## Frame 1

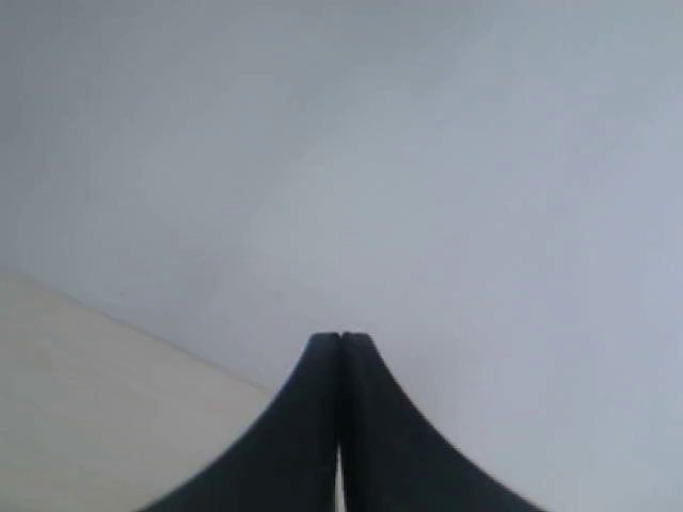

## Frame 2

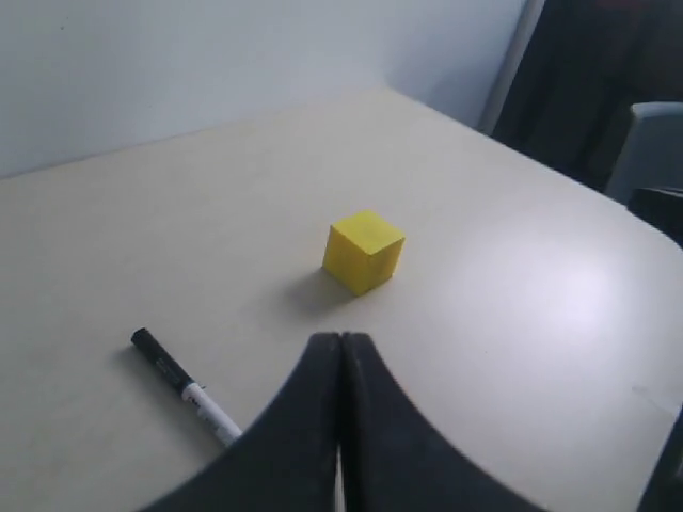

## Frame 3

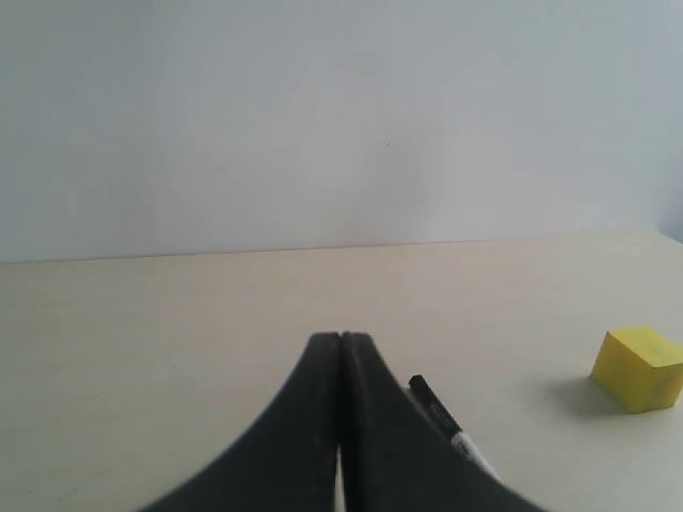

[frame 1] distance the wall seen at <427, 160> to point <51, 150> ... 45 cm
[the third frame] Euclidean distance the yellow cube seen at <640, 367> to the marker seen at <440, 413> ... 21 cm
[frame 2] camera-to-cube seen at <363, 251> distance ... 53 cm
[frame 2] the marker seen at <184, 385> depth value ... 43 cm
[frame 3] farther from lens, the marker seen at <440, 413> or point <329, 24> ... Point <329, 24>
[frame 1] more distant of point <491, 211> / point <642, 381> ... Point <642, 381>
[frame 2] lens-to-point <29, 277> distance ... 50 cm
